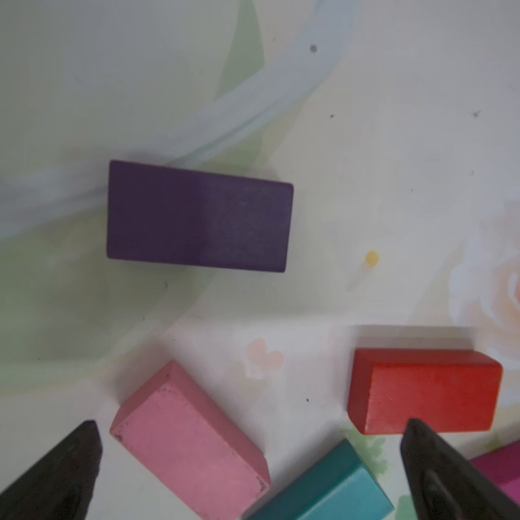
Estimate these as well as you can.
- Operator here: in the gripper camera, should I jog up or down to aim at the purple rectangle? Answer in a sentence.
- Seen from the hand camera, aiming at the purple rectangle calls for a shift up.
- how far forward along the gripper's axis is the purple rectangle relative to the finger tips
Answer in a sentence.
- Along where the gripper points, the separation between its tips and the purple rectangle is 1.4 inches.
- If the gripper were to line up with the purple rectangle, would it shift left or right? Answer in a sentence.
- Measured against the claw, the purple rectangle lies left.
